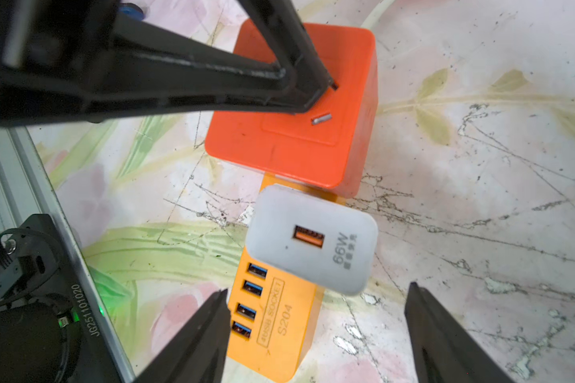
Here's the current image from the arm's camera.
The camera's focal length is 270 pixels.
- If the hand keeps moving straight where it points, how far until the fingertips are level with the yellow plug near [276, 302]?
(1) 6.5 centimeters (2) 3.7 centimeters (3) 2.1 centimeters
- 2
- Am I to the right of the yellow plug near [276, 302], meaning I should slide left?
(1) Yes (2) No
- 1
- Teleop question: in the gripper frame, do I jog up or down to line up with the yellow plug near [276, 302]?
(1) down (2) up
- 1
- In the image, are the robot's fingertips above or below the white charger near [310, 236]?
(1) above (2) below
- 2
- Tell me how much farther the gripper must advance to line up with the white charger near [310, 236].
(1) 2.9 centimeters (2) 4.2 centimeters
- 1
